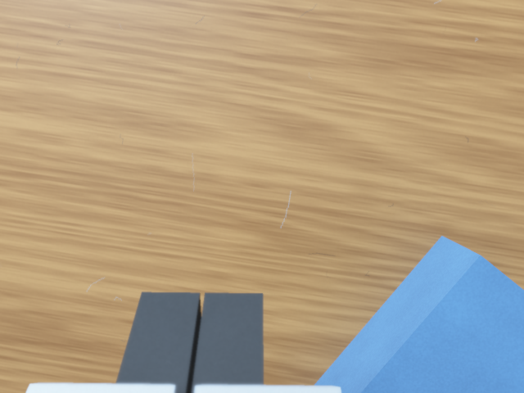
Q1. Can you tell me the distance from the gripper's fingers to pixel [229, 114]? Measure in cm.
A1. 9.6 cm

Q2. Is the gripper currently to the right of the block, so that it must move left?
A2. no

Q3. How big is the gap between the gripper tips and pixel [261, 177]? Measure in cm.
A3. 8.9 cm

